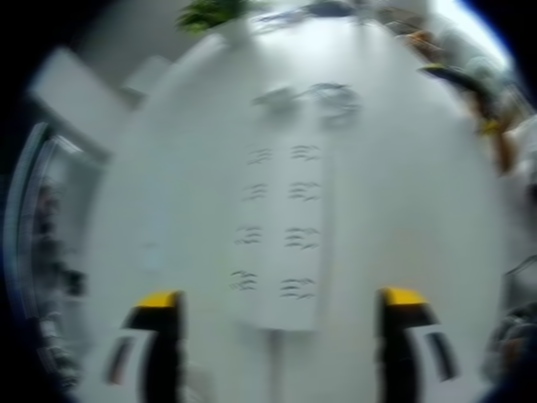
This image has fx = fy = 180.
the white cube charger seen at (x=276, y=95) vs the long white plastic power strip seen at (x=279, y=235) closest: the long white plastic power strip
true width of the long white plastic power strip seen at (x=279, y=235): 8.9cm
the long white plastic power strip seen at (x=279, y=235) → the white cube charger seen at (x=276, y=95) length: 20.4cm
